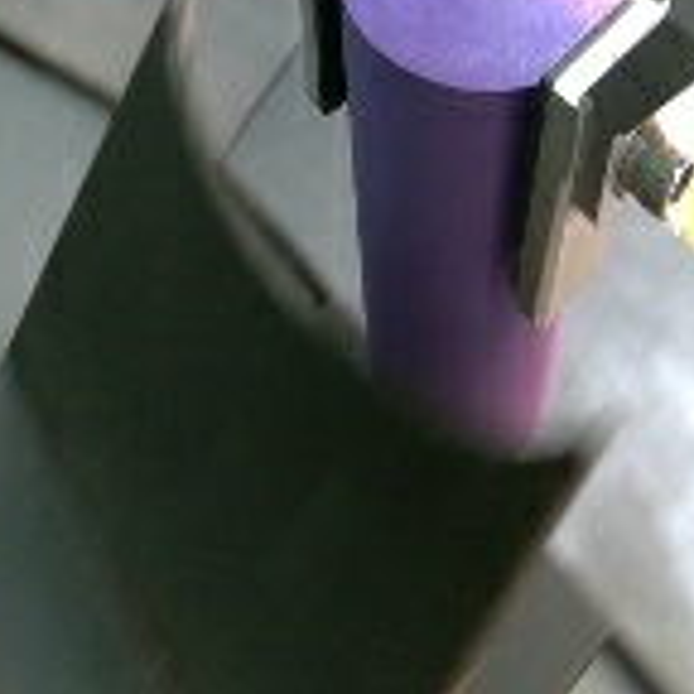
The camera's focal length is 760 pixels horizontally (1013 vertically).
Report the depth value at the surface at (407, 609). Measure in centimeters.
approximately 11.8cm
Find the distance between the surface at (200, 522) and the camera. Measure in centimeters.
approximately 14.4cm
Need the closer of the surface at (667, 489) and the surface at (79, 508) to the camera.
the surface at (79, 508)
Estimate the real-world distance between the surface at (108, 325) and the surface at (667, 489). Measure in centimeters.
approximately 27.7cm
Measure how far the surface at (277, 426) and the surface at (79, 508) are from each other. Measure in centimeters.
approximately 5.2cm
How far away from the viewer does the surface at (108, 325) sit (centimeters)?
approximately 16.5cm
Where along the depth axis is the surface at (489, 354), counting from the camera (centimeters)?
approximately 14.8cm
camera to the surface at (277, 426) distance pls
Measure in centimeters.
approximately 13.6cm
